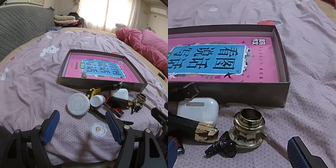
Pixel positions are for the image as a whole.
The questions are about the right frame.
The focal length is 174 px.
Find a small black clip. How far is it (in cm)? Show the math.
Position in the image: (221, 148)
Edges: (215, 142), (229, 158)
Size in the image = sqrt((229 - 215)**2 + (158 - 142)**2) = 21 px
Physical size ~ 2.4 cm
Depth = focal length * physical size / size in the image = 174 * 2.4 / 21 = 19.9 cm
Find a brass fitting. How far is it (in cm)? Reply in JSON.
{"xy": [247, 127], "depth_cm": 18.6}
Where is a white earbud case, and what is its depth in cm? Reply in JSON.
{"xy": [198, 112], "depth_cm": 22.3}
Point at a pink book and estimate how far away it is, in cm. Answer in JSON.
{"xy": [209, 64], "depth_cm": 31.3}
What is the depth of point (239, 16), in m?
0.52
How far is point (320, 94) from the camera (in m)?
0.24
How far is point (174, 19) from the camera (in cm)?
54.6
